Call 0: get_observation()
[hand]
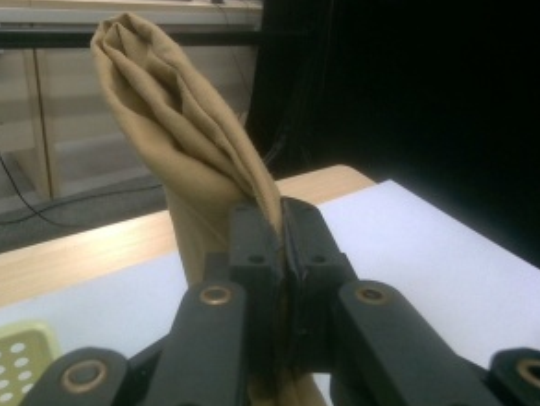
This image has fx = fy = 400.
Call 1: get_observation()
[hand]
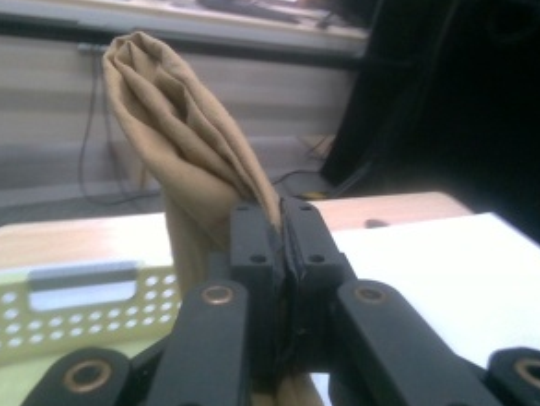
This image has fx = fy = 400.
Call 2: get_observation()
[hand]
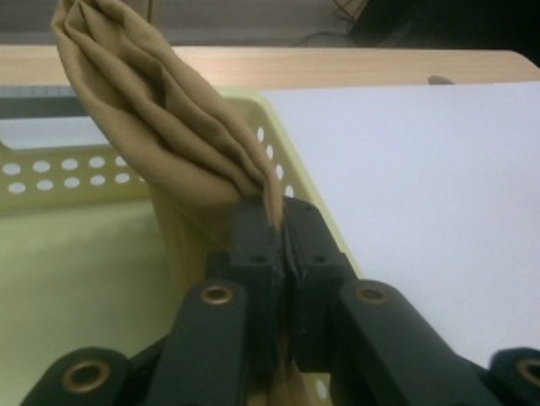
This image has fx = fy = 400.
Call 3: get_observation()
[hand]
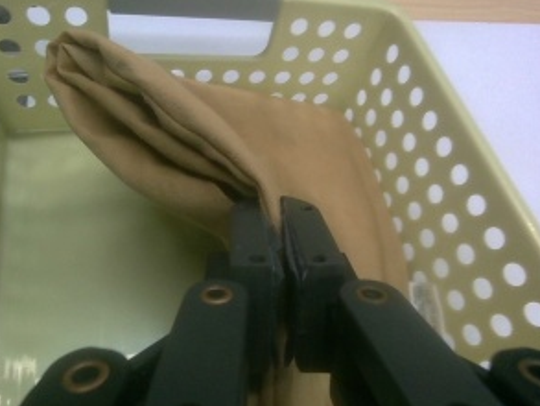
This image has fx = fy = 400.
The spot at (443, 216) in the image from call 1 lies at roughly 754 millimetres from the camera.
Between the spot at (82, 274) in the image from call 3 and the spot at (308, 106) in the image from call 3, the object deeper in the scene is the spot at (308, 106) in the image from call 3.
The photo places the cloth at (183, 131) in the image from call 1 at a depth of 123 millimetres.
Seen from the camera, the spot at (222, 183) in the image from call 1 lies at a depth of 123 millimetres.
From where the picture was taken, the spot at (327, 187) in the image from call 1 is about 2036 millimetres away.
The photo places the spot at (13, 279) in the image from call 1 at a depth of 269 millimetres.
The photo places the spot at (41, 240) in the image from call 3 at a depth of 177 millimetres.
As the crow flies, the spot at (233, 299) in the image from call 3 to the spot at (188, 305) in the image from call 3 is 8 millimetres.
